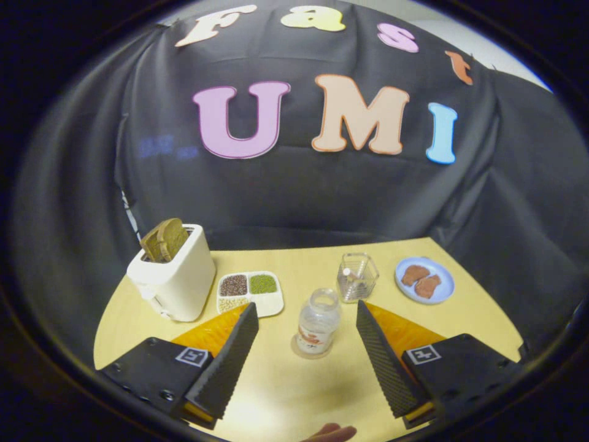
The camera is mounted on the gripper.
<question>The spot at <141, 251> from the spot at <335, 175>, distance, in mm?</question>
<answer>611 millimeters.</answer>
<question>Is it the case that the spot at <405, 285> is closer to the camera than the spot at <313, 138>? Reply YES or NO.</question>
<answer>YES.</answer>
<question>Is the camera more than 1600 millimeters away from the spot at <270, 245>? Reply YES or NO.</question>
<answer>NO.</answer>
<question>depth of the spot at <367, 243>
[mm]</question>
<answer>782 millimeters.</answer>
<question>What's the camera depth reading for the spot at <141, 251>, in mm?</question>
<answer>323 millimeters.</answer>
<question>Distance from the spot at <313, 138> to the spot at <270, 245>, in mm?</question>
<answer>471 millimeters.</answer>
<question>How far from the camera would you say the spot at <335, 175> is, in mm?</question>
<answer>649 millimeters.</answer>
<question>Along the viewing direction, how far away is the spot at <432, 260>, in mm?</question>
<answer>545 millimeters.</answer>
